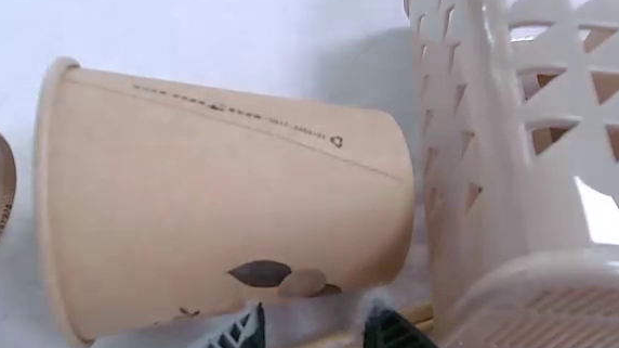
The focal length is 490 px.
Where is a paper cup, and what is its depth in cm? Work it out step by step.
Pixel: (227, 200)
Opposite edges: (36, 205), (413, 180)
Apparent size = √((413 − 36)² + (205 − 180)²) = 378 px
True size ≈ 8.3 cm
Distance = focal length × true size ÷ apparent size = 490 × 8.3 ÷ 378 = 10.8 cm
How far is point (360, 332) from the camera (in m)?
0.15
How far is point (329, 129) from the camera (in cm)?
11.8
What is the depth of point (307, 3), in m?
0.23
